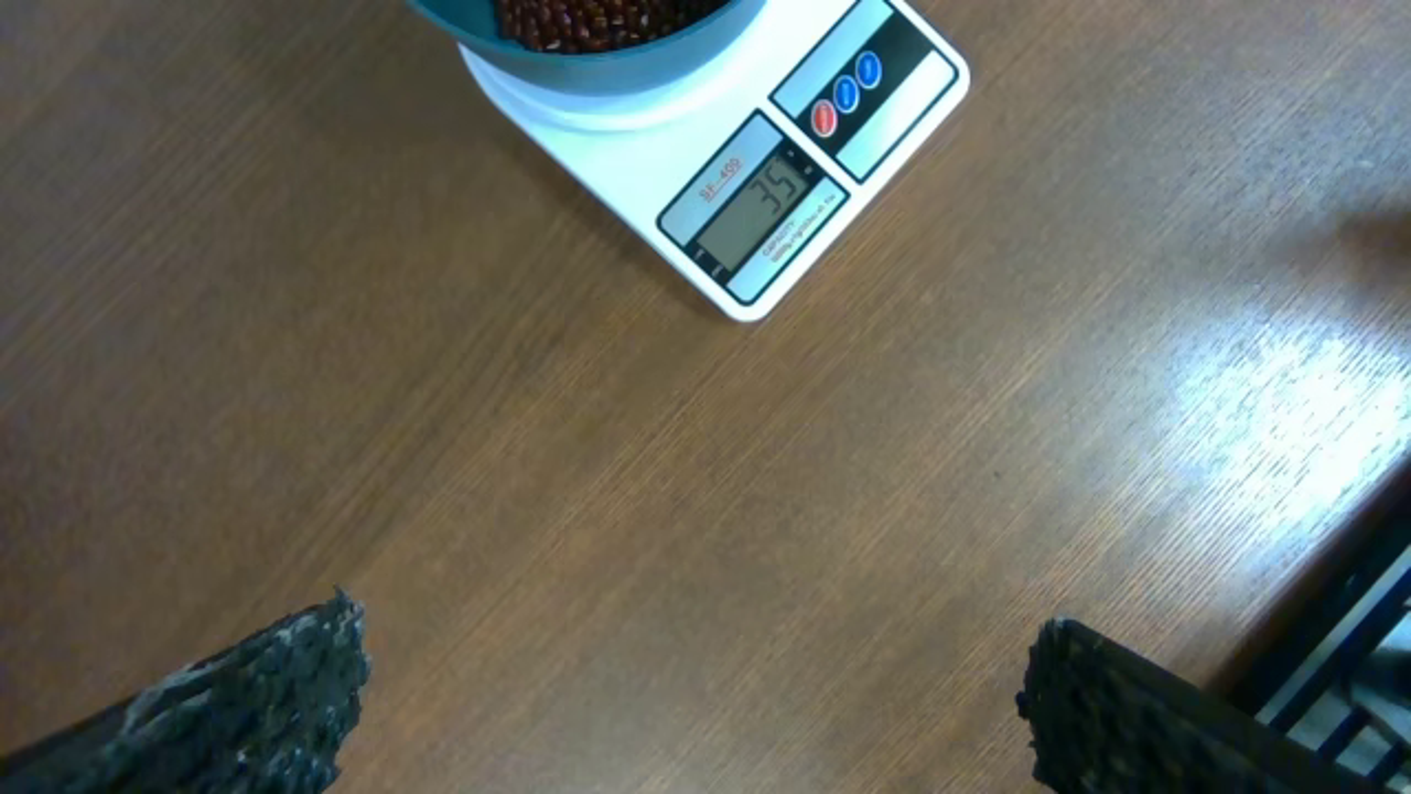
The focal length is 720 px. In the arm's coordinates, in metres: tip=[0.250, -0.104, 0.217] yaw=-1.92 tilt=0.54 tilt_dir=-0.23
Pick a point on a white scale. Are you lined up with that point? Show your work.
White scale: pixel (741, 157)
Spot straight below the gripper: (740, 515)
Gap right in the image ≈ 0.001 m
Gap up in the image ≈ 0.155 m
Image right, in the arm's axes = (cos(yaw), sin(yaw)) = (cos(-1.92), sin(-1.92)) = (-0.342, -0.940)
Image up, in the arm's axes = (-sin(yaw), cos(yaw)) = (0.940, -0.342)
Move = gap right × image right + gap up × image up = 0.001 × (-0.342, -0.940) + 0.155 × (0.940, -0.342) = (0.145, -0.054) m
New position = tip + move = (0.250, -0.104) + (0.145, -0.054) = (0.395, -0.158) m
Length of the move = √(0.145² + (-0.054)²) = 0.155 m
Lined up (within 0.02 m)? 0.155 ≥ 0.02, so no
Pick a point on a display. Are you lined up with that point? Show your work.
Display: pixel (777, 188)
Spot straight below the gripper: (740, 515)
Gap right in the image ≈ 0.016 m
Gap up in the image ≈ 0.142 m
Image right, in the arm's axes = (cos(yaw), sin(yaw)) = (cos(-1.92), sin(-1.92)) = (-0.342, -0.940)
Image up, in the arm's axes = (-sin(yaw), cos(yaw)) = (0.940, -0.342)
Move = gap right × image right + gap up × image up = 0.016 × (-0.342, -0.940) + 0.142 × (0.940, -0.342) = (0.128, -0.064) m
New position = tip + move = (0.250, -0.104) + (0.128, -0.064) = (0.378, -0.168) m
Length of the move = √(0.128² + (-0.064)²) = 0.143 m
Lined up (within 0.02 m)? 0.143 ≥ 0.02, so no
